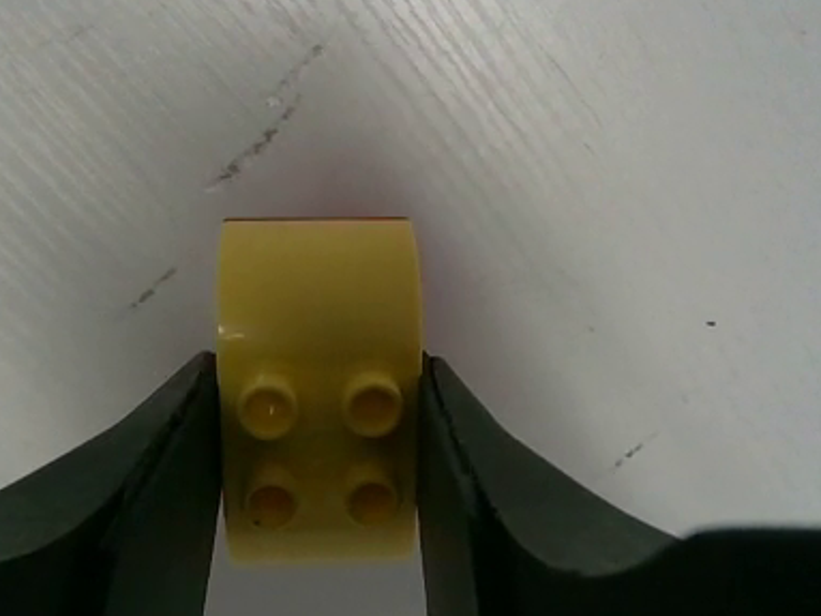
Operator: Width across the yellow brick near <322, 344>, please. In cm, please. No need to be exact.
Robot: 3 centimeters wide.
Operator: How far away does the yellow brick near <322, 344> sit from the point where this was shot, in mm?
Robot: 128 millimeters or so.
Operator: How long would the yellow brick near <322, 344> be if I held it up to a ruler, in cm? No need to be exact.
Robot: Best guess, 5 centimeters.
